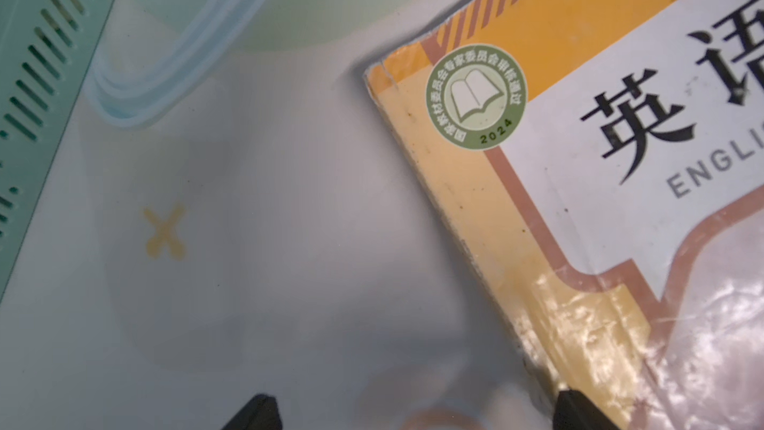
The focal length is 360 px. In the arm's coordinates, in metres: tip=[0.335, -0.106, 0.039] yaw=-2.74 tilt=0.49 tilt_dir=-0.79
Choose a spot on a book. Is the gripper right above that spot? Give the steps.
Book: at (664, 116)
Going straight down, the gripper lands at: (435, 342)
Error right in the image ≈ 0.066 m
Error up in the image ≈ 0.068 m
Image right, in the arm's axes = (cos(yaw), sin(yaw)) = (cos(-2.74), sin(-2.74)) = (-0.920, -0.391)
Image up, in the arm's axes = (-sin(yaw), cos(yaw)) = (0.391, -0.920)
Move = error right × image right + error up × image up = 0.066 × (-0.920, -0.391) + 0.068 × (0.391, -0.920) = (-0.034, -0.088) m
New position = tip + move = (0.335, -0.106) + (-0.034, -0.088) = (0.301, -0.194) m
Length of the move = √((-0.034)² + (-0.088)²) = 0.094 m
Lined up (within 0.02 m)? 0.094 ≥ 0.02, so no
